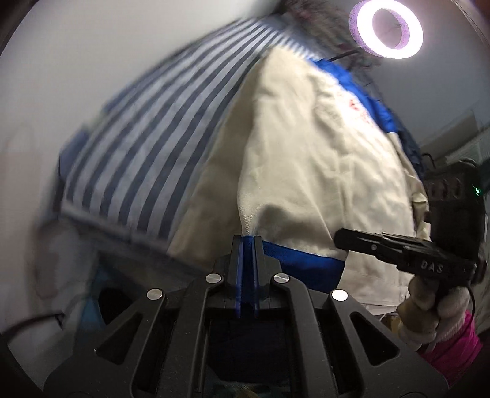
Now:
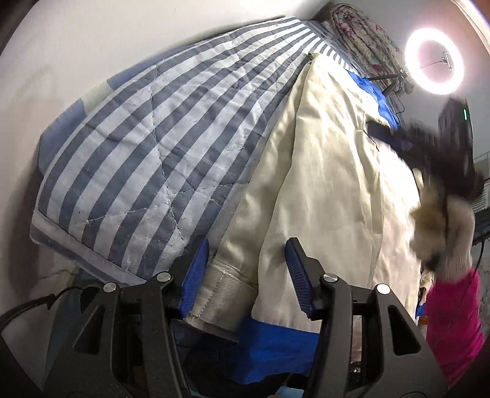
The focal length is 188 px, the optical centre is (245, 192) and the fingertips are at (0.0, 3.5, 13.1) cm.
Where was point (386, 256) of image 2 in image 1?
[361, 210]
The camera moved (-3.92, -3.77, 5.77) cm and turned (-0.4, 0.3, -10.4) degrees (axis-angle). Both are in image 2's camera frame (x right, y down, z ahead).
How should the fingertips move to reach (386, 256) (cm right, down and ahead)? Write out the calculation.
In image 1: (361, 210)
Lens distortion: too large to triangulate
Estimated depth ≈ 22.8 cm
Right of the camera ≈ 22.9 cm
Down from the camera ≈ 10.3 cm
Offset = (right, down, depth) - fingertips = (22.9, 10.3, 22.8) - (0.0, 3.5, 13.1) = (22.9, 6.8, 9.7) cm
Would the fingertips close on that exact spot? no
